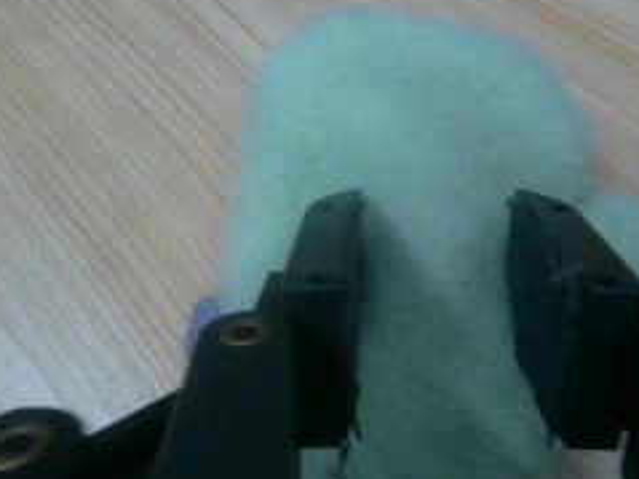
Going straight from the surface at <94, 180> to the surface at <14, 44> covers 0.052 m.
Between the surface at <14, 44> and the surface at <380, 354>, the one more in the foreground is the surface at <380, 354>.
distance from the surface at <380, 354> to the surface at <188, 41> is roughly 0.100 m
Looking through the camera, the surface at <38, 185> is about 0.138 m away.
